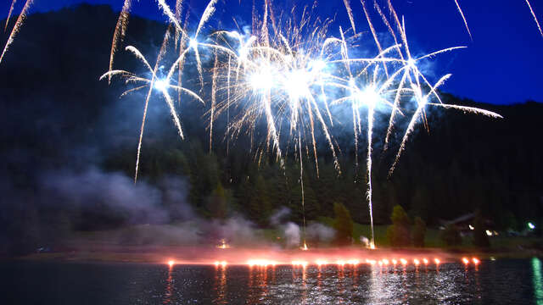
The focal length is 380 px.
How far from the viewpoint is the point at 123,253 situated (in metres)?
51.8

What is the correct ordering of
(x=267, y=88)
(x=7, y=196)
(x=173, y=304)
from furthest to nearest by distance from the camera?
(x=7, y=196)
(x=267, y=88)
(x=173, y=304)

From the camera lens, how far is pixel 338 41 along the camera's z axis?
25344 millimetres

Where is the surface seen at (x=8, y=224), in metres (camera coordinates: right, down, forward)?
(-37.67, 10.41, 55.03)

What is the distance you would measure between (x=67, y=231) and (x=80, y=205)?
41.2 ft

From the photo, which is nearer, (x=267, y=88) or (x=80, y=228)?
(x=267, y=88)

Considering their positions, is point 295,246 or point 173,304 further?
point 295,246

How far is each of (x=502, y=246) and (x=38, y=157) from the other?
82264 millimetres

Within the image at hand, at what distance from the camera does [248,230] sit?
7275cm

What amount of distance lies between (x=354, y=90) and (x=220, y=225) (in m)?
45.6

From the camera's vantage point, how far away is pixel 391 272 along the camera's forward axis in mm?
36781

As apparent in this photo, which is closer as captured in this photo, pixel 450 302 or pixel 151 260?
pixel 450 302

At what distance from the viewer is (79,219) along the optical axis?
66.4 metres

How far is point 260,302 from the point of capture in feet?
69.6

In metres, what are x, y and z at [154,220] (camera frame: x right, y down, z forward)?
(-22.58, 13.22, 74.25)

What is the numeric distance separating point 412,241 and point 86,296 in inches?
1913

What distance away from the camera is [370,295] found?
924 inches

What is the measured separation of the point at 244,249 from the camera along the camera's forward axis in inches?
2061

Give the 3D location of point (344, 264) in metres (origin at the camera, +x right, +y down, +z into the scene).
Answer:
(8.57, 13.29, 45.34)

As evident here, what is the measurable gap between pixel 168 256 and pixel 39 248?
62.2 feet

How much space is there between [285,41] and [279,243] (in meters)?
41.3

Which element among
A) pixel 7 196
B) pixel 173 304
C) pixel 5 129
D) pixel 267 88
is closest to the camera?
pixel 173 304

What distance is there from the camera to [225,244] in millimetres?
56406
